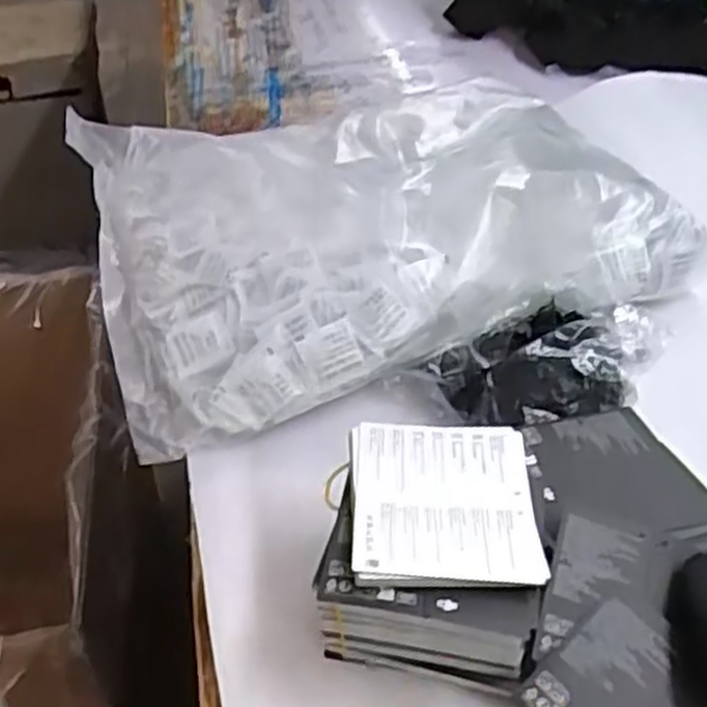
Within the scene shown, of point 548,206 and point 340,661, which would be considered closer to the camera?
point 340,661

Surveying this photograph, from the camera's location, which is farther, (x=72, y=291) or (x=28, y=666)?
(x=72, y=291)

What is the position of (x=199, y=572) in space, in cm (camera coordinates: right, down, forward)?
(-9.1, 13.0, 49.1)

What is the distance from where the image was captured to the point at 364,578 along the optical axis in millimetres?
393

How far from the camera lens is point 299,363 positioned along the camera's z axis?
0.56 metres

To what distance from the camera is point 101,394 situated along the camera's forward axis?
842mm

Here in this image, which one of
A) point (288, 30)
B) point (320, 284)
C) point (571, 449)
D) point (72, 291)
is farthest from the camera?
point (288, 30)

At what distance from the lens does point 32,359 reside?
3.292 feet

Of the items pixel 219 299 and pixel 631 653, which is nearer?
pixel 631 653

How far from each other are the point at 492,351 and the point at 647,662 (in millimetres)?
224

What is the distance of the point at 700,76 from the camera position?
3.509 feet

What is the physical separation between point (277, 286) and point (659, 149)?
725 mm

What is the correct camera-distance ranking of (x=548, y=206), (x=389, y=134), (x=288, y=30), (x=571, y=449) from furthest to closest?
(x=288, y=30)
(x=389, y=134)
(x=548, y=206)
(x=571, y=449)

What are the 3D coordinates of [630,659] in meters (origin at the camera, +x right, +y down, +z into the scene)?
(0.137, 0.151, 0.412)

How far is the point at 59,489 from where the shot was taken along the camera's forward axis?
3.679 feet

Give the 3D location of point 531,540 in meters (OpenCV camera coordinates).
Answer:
(0.088, 0.093, 0.415)

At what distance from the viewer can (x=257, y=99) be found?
3.405 ft

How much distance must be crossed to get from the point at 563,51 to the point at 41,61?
53.71 inches

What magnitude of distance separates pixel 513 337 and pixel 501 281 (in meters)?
0.05

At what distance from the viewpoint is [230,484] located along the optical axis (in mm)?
529

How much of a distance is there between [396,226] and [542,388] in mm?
161

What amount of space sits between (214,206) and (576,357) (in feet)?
0.96

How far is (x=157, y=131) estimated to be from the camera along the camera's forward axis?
735 millimetres
